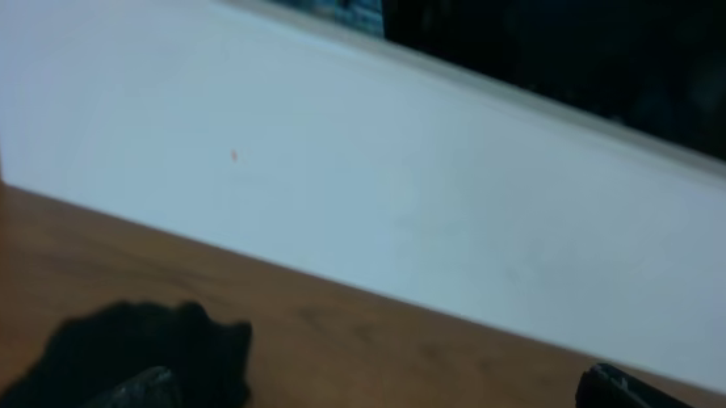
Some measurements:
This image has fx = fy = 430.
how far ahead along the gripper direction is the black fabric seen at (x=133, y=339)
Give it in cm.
28.4
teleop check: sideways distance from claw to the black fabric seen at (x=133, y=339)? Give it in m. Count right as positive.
-0.262
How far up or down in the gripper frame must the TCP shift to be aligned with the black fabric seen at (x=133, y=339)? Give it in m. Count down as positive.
0.223
